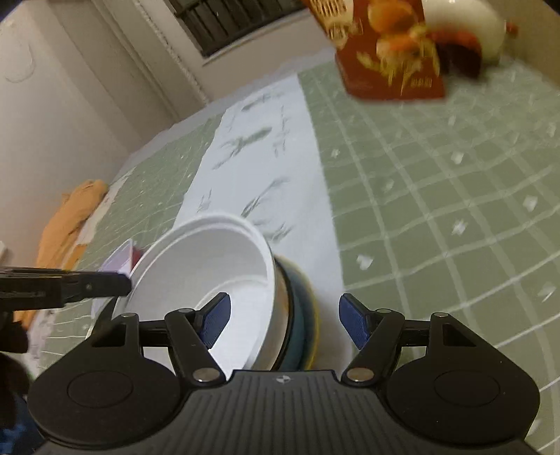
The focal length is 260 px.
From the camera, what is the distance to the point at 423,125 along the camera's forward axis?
1.079 feet

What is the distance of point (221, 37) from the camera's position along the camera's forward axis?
5.568ft

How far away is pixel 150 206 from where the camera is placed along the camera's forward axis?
0.609 m

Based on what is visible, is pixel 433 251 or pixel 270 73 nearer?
pixel 433 251

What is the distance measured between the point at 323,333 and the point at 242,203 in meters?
0.251

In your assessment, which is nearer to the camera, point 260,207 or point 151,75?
point 260,207

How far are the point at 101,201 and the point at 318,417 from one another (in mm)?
1442

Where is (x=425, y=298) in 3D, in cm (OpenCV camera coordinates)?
(11.5, 5.1, 18.4)

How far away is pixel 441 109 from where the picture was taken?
0.335m

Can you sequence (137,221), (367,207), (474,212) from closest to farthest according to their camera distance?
(474,212)
(367,207)
(137,221)

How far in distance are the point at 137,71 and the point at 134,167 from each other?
1.418 m

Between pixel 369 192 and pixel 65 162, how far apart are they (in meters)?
1.732

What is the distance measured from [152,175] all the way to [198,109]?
1.553 metres

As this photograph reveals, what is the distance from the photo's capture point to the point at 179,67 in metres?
1.770

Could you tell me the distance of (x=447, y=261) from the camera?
193 millimetres

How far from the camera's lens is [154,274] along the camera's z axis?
0.594 feet

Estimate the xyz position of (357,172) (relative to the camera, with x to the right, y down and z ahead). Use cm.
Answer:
(9.6, -8.3, 32.5)

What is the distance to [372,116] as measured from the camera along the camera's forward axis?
1.347 feet

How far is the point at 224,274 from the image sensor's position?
0.182m

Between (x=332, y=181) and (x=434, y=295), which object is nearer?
(x=434, y=295)

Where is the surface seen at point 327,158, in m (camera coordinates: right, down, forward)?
(0.066, -0.116, 0.376)

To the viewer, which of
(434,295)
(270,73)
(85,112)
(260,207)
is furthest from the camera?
(85,112)

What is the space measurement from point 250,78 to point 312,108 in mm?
1716
